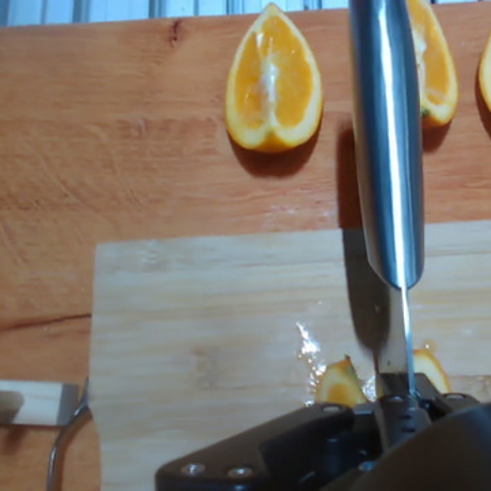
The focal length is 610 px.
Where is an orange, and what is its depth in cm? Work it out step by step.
Position in the image: (276, 83)
Opposite edges: (228, 78), (319, 78)
Apparent span = 319 - 228 = 91 px
True span ≈ 4.8 cm
Depth = focal length * true span / apparent span = 610 * 4.8 / 91 = 32.2 cm
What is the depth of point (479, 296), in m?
0.290
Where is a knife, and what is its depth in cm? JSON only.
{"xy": [388, 130], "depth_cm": 20.3}
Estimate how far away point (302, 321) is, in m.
0.291
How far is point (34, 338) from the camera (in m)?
0.310
